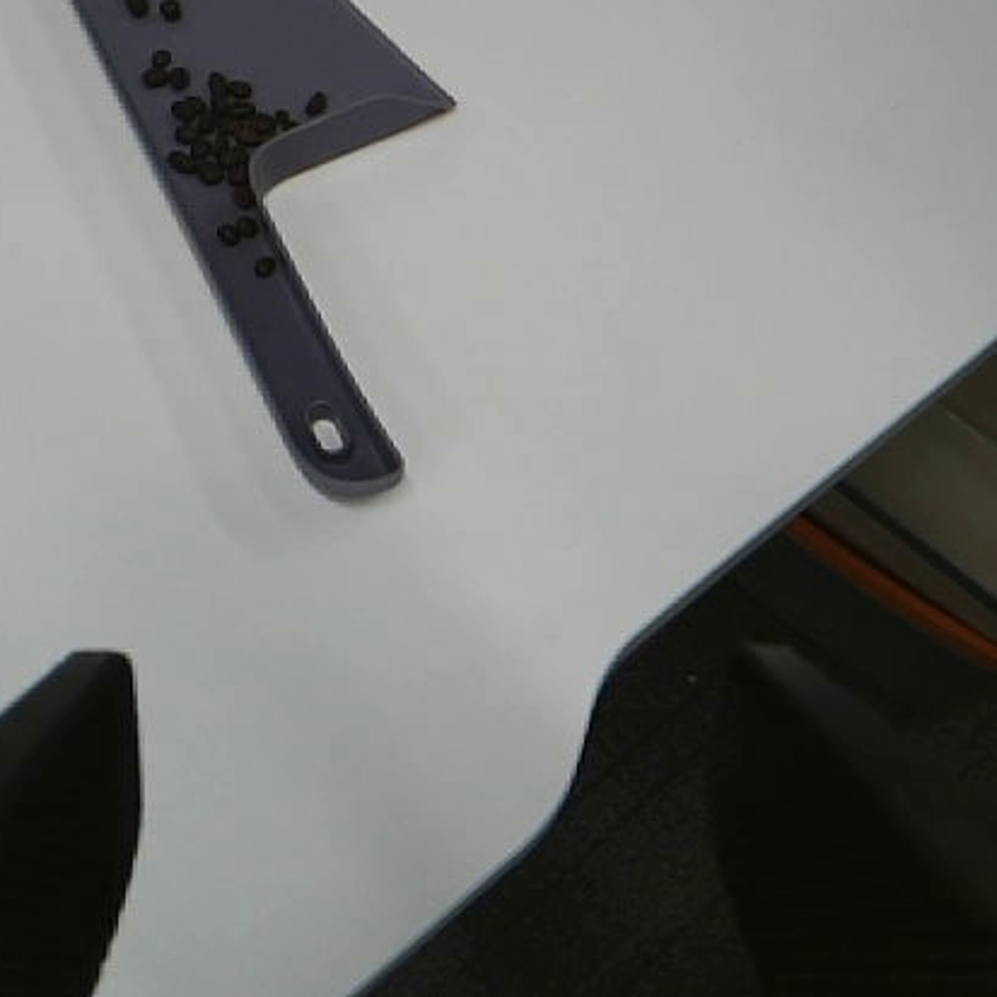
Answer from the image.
### From the fingertips, how would one move along the gripper's axes to arrive at the dustpan at pixel (x=286, y=39)? (Unit: centimetres) Number only. Use signs: + is right and down and forward.
-4.9, -4.5, 40.2

